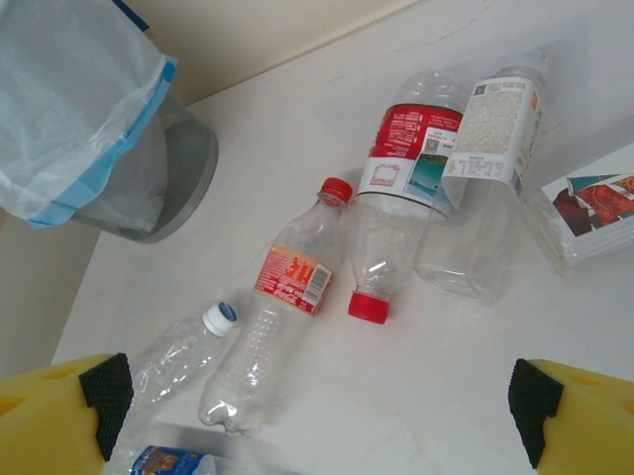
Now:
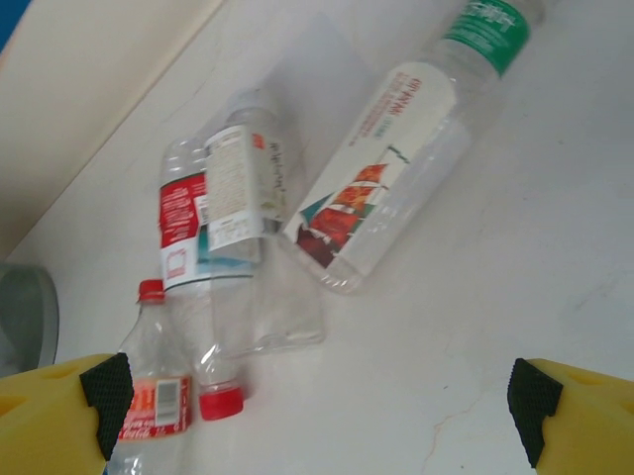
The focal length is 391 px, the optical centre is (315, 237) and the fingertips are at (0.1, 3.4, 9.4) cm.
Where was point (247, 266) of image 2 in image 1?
[447, 207]
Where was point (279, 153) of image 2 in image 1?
[539, 122]
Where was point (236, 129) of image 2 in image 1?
[522, 81]
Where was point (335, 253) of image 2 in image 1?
[594, 228]
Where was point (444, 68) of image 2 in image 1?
out of view
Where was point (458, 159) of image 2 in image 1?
out of view
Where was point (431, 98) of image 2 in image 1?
out of view
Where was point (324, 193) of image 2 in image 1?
[607, 171]
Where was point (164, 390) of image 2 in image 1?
[319, 274]
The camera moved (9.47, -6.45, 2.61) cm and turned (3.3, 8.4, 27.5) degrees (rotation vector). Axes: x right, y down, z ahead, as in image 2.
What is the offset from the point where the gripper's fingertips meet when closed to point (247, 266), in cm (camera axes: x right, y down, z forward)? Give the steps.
Same point in image 1: (447, 207)
Lens distortion: small
With the camera's turn undone = (447, 207) rotated by (-3.3, -8.4, -27.5) degrees = (365, 187)
Shift in x = 365 - 247 = 118 px
Pixels from centre = 365 - 315 = 50 px
Depth = (focal length * move right - pixels from centre * move ahead) / shift = (391 * 9.47 - 50 * 2.61) / 118 = (3702.77 - 130.5) / 118 = 3572.27 / 118 = 30.3 cm
Right of the camera = (x - centre x) * depth / focal length = (247 - 315) * 30.3 / 391 = -5.3 cm
Down from the camera = (y - centre y) * depth / focal length = (266 - 237) * 30.3 / 391 = 2.2 cm
Offset = (right, down, depth) - fingertips = (-5.3, 2.2, 30.3) - (0.1, 3.4, 9.4) = (-5.4, -1.2, 20.9) cm
Between the fingers? no
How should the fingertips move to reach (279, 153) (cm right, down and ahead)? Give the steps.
Same point in image 1: (539, 122)
Lens distortion: small
With the camera's turn undone = (539, 122) rotated by (-3.3, -8.4, -27.5) degrees = (401, 81)
Shift in x = 401 - 279 = 122 px
Pixels from centre = 401 - 315 = 86 px
Depth = (focal length * move right - pixels from centre * move ahead) / shift = (391 * 9.47 - 86 * 2.61) / 122 = (3702.77 - 224.46) / 122 = 3478.31 / 122 = 28.5 cm
Right of the camera = (x - centre x) * depth / focal length = (279 - 315) * 28.5 / 391 = -2.6 cm
Down from the camera = (y - centre y) * depth / focal length = (153 - 237) * 28.5 / 391 = -6.1 cm
Offset = (right, down, depth) - fingertips = (-2.6, -6.1, 28.5) - (0.1, 3.4, 9.4) = (-2.7, -9.5, 19.1) cm
Between the fingers? no
